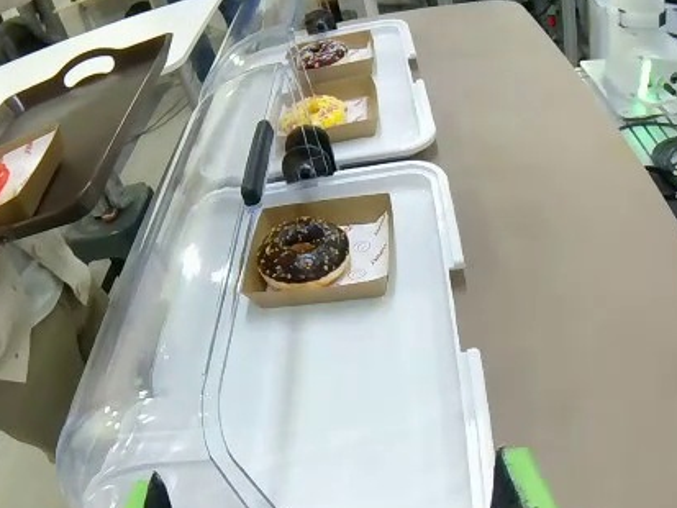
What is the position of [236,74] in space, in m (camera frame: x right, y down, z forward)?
(-0.097, -0.179, 0.565)

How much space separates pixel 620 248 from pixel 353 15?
2.454 m

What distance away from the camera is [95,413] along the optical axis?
30.5 cm

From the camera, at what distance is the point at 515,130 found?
73.1cm

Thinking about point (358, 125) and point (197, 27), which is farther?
point (197, 27)

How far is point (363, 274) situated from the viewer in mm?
568

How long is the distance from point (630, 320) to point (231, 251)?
1.165 feet

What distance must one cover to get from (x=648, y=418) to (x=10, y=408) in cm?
72.7

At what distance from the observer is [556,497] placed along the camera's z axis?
382 mm

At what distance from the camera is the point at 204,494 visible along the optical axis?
1.026 feet

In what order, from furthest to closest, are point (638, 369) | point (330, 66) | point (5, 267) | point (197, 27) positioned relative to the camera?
point (197, 27)
point (330, 66)
point (5, 267)
point (638, 369)

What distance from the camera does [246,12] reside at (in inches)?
27.69

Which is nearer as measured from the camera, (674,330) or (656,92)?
(674,330)

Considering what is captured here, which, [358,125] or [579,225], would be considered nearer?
[579,225]

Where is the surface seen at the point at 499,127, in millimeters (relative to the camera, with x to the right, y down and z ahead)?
(209, -165, 744)

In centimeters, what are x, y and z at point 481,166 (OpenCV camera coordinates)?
(16.9, -10.4, 68.6)

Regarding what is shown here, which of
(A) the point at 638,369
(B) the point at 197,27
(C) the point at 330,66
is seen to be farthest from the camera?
(B) the point at 197,27

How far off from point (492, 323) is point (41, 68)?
1.484 metres

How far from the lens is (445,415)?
0.446 m

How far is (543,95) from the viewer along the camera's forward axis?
30.99 inches

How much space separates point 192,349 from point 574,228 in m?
0.431

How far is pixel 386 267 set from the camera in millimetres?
565

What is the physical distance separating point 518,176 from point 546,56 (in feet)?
1.091
